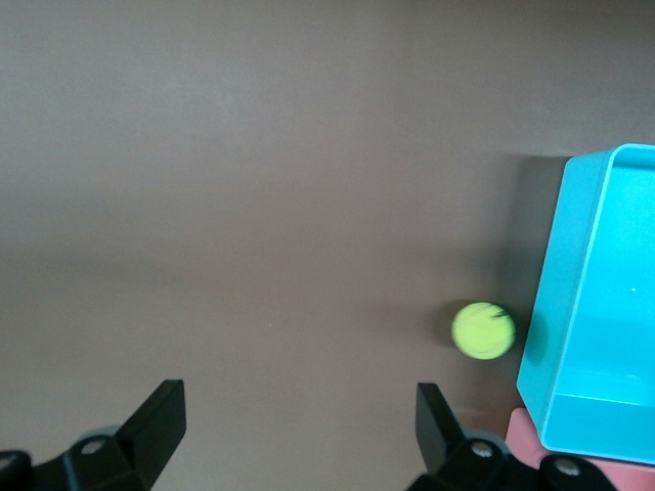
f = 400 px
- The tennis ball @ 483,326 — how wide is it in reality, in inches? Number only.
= 2.6
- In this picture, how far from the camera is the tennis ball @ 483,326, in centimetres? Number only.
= 44.0
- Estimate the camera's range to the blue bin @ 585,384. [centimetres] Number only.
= 50.4
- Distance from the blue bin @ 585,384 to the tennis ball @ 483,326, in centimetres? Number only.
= 19.2
